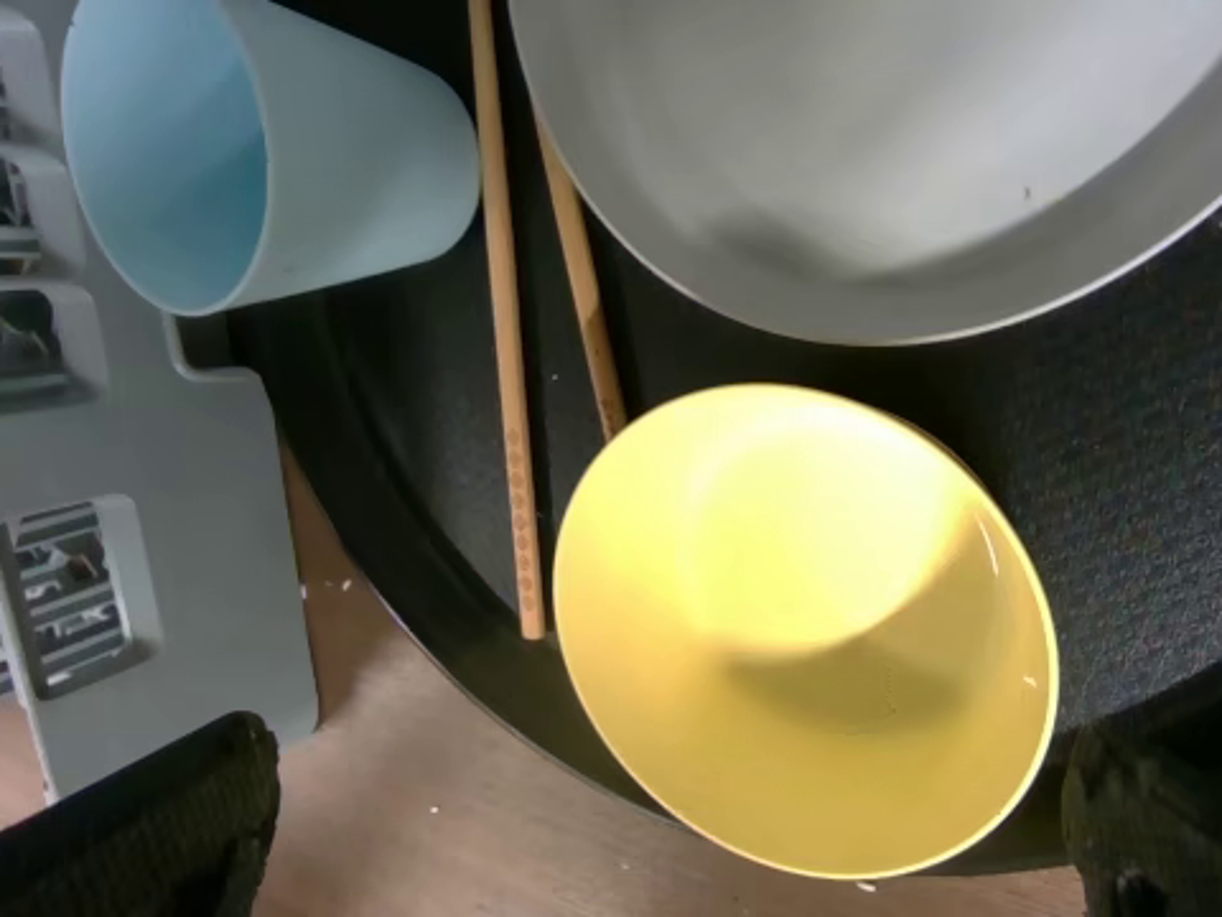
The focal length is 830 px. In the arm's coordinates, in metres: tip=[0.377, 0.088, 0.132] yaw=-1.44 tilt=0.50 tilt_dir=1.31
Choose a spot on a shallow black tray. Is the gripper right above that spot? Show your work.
Shallow black tray: pixel (1220, 429)
Where the gripper would land: (904, 483)
Error right in the picture: about 0.065 m
Error up in the picture: about 0.020 m
Picture right, in the arm's axes = (cos(yaw), sin(yaw)) = (cos(-1.44), sin(-1.44)) = (0.130, -0.991)
Picture up, in the arm's axes = (-sin(yaw), cos(yaw)) = (0.991, 0.130)
Move = error right * picture right + error up * picture up = 0.065 * (0.130, -0.991) + 0.020 * (0.991, 0.130) = (0.028, -0.062) m
New position = tip + move = (0.377, 0.088) + (0.028, -0.062) = (0.405, 0.026) m
Length of the move = sqrt(0.028^2 + (-0.062)^2) = 0.068 m
Lined up (within 0.02 m)? 0.068 >= 0.02, so no
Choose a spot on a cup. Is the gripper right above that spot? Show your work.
Cup: pixel (271, 149)
Where the gripper would land: (904, 483)
Error right in the picture: about -0.119 m
Error up in the picture: about 0.077 m
Picture right, in the arm's axes = (cos(yaw), sin(yaw)) = (cos(-1.44), sin(-1.44)) = (0.130, -0.991)
Picture up, in the arm's axes = (-sin(yaw), cos(yaw)) = (0.991, 0.130)
Move = error right * picture right + error up * picture up = -0.119 * (0.130, -0.991) + 0.077 * (0.991, 0.130) = (0.061, 0.128) m
New position = tip + move = (0.377, 0.088) + (0.061, 0.128) = (0.438, 0.216) m
Length of the move = sqrt(0.061^2 + 0.128^2) = 0.142 m
Lined up (within 0.02 m)? 0.142 >= 0.02, so no
